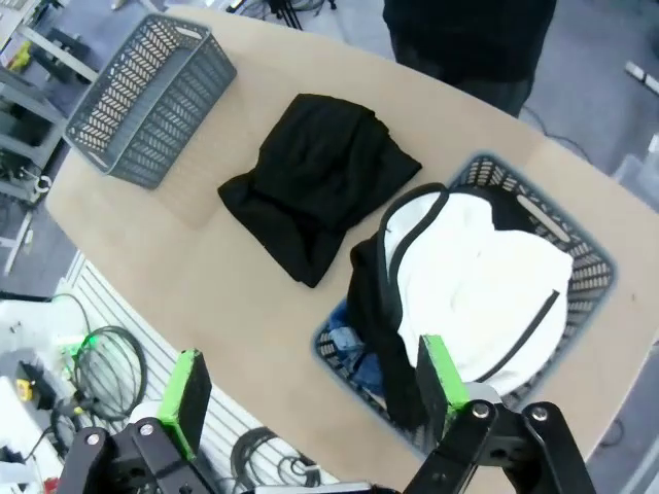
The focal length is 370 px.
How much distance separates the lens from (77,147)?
22.00 inches

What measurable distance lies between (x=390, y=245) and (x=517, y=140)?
0.32 meters

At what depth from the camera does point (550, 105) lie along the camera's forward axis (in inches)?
52.84

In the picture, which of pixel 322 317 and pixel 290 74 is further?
pixel 290 74

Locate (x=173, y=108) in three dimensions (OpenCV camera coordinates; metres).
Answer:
(-0.259, -0.243, 0.552)

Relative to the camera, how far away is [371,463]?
1.566 ft

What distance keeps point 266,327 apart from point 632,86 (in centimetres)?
193.6

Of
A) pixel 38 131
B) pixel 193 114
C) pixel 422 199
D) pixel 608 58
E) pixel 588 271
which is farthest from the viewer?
pixel 38 131

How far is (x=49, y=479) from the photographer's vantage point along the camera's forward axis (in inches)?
27.13

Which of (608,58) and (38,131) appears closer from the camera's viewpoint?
(608,58)

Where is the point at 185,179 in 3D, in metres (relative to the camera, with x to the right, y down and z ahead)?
(-0.254, -0.134, 0.621)

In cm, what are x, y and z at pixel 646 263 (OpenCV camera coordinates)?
(47.4, 1.3, 41.7)

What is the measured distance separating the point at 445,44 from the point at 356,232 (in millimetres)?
389

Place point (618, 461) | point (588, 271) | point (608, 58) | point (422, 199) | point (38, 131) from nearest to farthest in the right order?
1. point (422, 199)
2. point (588, 271)
3. point (618, 461)
4. point (608, 58)
5. point (38, 131)

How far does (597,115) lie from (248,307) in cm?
165.0

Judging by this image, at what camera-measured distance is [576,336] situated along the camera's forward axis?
329 mm

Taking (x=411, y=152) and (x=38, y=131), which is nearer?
(x=411, y=152)

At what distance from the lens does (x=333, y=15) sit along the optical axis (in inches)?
64.63

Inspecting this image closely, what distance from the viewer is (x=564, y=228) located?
0.37 m

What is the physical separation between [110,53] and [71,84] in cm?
41.3

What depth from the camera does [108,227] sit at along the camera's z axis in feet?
2.14

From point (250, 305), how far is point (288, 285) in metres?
0.07

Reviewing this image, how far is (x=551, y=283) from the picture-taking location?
1.133 feet
